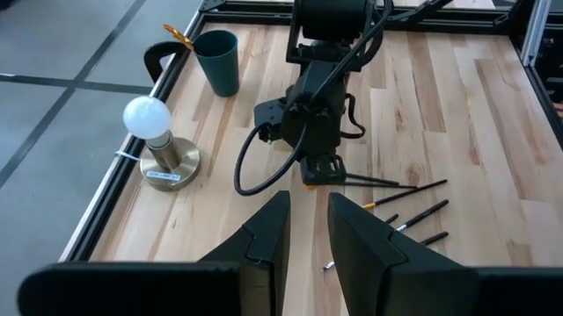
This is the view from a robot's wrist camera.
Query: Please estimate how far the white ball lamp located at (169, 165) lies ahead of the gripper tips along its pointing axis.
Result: 0.328 metres.
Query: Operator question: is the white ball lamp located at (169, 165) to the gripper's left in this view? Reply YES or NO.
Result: YES.
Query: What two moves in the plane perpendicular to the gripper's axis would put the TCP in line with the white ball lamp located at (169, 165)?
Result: Left: 0.194 metres / down: 0.107 metres.
